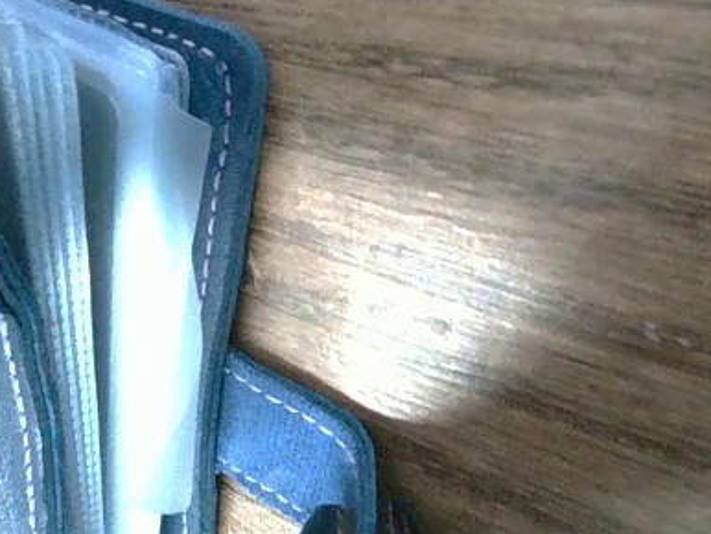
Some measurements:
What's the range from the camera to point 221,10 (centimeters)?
roughly 8 cm

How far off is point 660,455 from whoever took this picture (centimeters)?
roughly 7 cm

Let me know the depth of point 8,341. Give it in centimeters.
roughly 9 cm

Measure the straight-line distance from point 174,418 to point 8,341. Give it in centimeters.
roughly 2 cm

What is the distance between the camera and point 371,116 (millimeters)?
roughly 76 mm

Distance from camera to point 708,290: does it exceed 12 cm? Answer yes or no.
no

